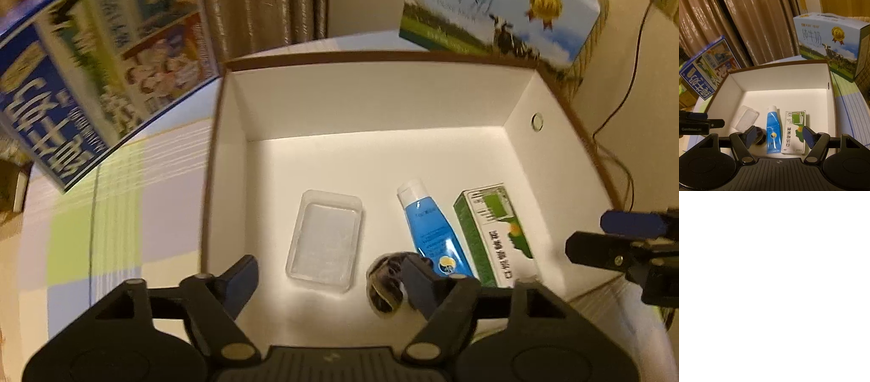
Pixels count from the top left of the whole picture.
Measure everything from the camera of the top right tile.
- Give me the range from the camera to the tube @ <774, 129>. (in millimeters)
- Around 295 mm.
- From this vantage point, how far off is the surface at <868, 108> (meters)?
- Around 0.245 m.
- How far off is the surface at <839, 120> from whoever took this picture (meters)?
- Around 0.263 m.
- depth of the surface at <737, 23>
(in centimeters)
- Around 107.8 cm.
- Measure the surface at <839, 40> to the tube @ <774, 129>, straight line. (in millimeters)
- Around 332 mm.
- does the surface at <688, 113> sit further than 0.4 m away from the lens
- No.
